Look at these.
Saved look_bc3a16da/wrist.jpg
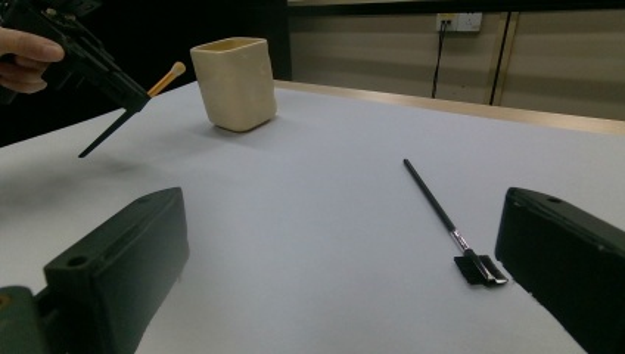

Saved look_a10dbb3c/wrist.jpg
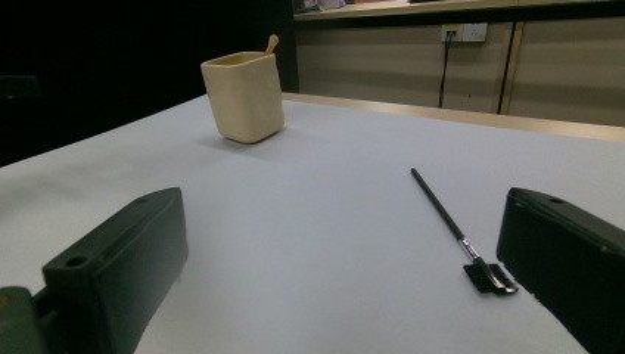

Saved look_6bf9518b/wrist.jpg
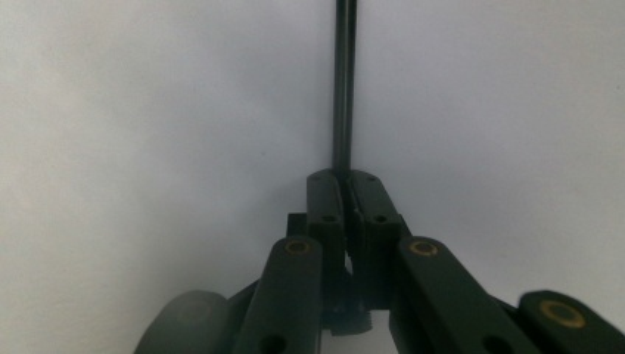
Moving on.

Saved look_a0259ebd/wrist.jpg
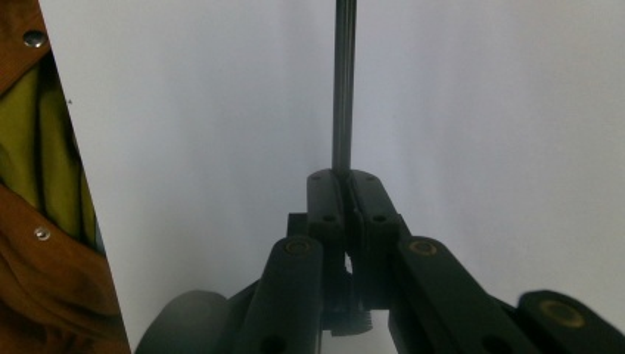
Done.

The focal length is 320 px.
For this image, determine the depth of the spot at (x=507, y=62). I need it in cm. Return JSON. {"value_cm": 16.3}
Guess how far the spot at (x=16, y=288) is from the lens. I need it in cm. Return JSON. {"value_cm": 24.5}
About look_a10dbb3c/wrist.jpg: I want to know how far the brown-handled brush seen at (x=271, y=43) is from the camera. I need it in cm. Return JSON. {"value_cm": 42.6}
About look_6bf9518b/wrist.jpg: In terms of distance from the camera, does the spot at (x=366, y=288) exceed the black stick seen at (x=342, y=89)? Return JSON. {"value": false}
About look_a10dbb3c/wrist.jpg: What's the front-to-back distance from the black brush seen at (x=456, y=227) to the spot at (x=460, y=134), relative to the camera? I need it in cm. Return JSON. {"value_cm": 14.8}
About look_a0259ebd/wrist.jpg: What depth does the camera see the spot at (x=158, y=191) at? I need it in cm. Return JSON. {"value_cm": 18.5}
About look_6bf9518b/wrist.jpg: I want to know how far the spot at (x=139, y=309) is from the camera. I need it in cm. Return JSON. {"value_cm": 12.3}
